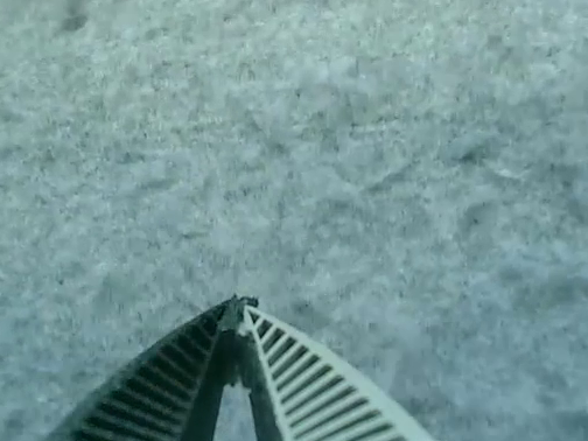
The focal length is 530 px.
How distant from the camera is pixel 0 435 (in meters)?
0.158

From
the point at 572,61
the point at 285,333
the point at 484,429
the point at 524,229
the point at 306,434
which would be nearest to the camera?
the point at 306,434

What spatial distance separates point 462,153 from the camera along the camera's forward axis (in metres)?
0.193

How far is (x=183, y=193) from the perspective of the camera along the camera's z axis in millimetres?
191

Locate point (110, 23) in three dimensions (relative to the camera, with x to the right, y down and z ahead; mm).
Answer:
(-81, -87, 231)

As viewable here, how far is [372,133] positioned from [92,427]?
147 millimetres

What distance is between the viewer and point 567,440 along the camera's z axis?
0.151 m

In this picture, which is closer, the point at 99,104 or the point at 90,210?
the point at 90,210

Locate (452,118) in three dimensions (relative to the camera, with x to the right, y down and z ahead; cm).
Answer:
(5.9, -3.8, 20.0)

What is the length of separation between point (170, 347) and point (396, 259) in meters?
0.094

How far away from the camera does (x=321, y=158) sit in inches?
7.68

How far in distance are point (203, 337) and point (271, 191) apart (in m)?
0.088

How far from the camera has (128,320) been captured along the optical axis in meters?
0.172

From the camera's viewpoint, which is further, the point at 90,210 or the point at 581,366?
the point at 90,210

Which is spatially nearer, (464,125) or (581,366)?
(581,366)

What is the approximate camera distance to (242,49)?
0.720 ft

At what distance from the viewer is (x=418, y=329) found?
0.166m

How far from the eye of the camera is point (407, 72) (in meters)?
0.210

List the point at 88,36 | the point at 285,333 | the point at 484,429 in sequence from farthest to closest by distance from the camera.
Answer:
the point at 88,36
the point at 484,429
the point at 285,333

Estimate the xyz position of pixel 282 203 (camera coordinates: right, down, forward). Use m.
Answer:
(-0.004, -0.006, 0.188)

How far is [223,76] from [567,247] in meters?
0.141

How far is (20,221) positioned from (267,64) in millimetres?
113

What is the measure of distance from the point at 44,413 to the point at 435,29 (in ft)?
0.662
